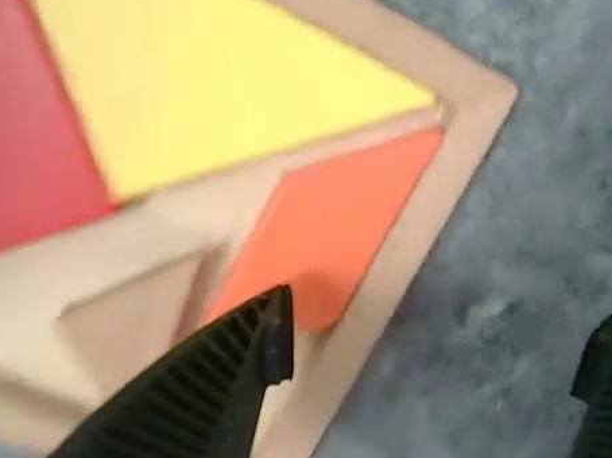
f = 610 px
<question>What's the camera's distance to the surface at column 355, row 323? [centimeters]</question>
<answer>I'd estimate 13.6 centimeters.</answer>
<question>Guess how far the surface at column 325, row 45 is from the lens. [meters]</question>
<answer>The surface at column 325, row 45 sits about 0.119 meters away.</answer>
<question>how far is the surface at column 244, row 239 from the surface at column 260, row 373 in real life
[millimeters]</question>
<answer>33 millimeters</answer>
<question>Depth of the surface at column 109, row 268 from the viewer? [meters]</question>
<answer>Somewhere near 0.135 meters.</answer>
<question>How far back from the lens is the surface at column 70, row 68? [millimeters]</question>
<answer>About 117 millimeters.</answer>
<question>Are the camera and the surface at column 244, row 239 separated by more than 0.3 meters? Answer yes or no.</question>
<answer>No.</answer>
